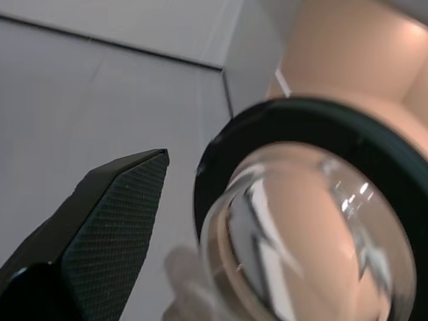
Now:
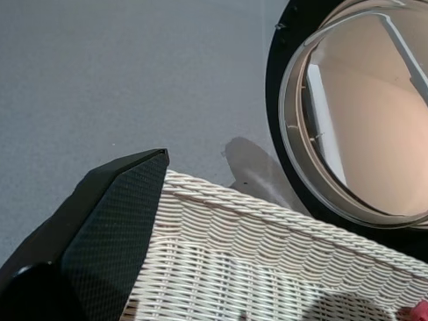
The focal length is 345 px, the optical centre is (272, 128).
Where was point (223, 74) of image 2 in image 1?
hidden
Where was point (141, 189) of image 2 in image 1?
on the gripper
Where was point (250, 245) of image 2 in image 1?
out of view
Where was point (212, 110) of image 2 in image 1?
hidden
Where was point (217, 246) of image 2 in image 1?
out of view
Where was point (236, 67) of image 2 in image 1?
[173, 168]
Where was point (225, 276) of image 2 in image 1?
out of view
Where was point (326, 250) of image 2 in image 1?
out of view
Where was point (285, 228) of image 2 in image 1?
out of view
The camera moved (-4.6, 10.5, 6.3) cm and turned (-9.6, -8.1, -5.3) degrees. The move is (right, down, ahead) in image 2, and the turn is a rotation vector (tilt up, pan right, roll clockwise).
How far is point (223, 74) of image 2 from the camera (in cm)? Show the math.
Same point in image 1: hidden, so can't triangulate
Estimated depth ≈ 98.5 cm
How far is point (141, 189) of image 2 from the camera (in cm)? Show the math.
Same point in image 1: it moves with the camera, so can't triangulate
Estimated depth ≈ 9.4 cm
